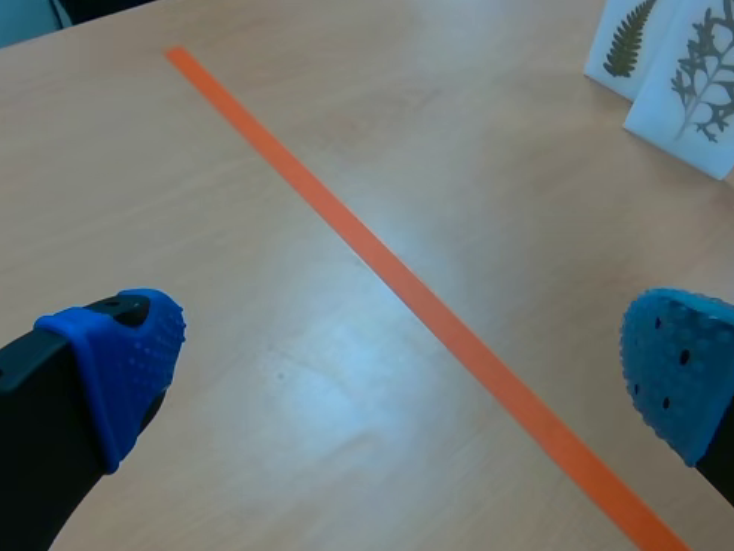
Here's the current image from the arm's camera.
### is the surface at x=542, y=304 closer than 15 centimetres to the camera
No.

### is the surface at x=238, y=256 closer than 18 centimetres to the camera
No.

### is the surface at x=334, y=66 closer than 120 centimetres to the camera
Yes.

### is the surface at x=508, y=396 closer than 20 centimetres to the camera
No.

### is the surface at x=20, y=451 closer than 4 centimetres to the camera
No.

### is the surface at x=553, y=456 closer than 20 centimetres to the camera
No.

